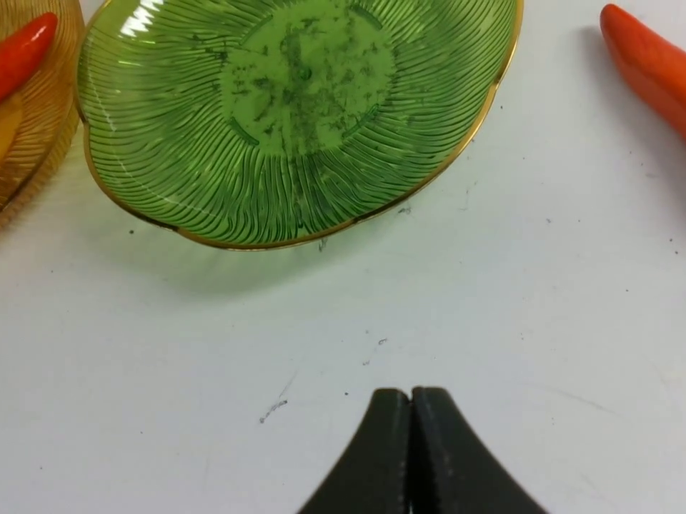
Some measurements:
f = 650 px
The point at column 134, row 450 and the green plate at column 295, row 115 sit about two hundred millimetres from each other.
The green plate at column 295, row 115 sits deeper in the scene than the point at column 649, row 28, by sixty-four millimetres.
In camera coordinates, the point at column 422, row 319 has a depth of three hundred sixteen millimetres.
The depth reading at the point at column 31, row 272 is three hundred ninety-six millimetres.
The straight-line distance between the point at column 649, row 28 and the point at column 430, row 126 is one hundred sixteen millimetres.
